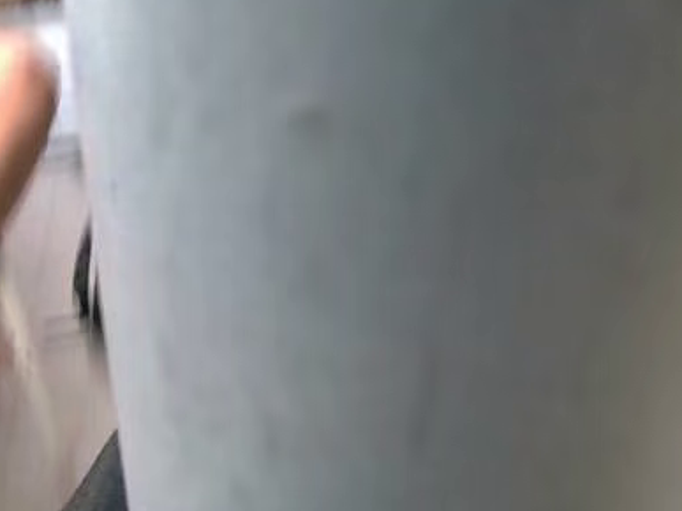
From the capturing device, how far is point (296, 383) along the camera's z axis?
5.3cm

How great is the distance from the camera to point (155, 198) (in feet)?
0.177

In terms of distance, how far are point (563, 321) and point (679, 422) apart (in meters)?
0.016

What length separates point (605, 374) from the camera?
0.179ft

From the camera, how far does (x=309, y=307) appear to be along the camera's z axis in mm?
51

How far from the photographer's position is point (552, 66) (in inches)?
1.91

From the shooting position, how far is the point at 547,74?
49mm

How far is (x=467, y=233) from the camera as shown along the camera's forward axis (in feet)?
0.166

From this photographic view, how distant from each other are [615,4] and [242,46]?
0.024m

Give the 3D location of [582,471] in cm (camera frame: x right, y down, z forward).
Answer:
(1.9, 1.7, 5.6)

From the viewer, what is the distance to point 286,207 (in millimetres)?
50

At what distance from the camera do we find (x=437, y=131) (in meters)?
0.049

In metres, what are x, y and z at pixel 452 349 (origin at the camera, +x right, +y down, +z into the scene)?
(0.008, 0.007, 0.051)

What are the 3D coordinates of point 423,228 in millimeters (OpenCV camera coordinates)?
(6, -2, 50)

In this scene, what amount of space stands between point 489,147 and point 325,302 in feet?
0.051
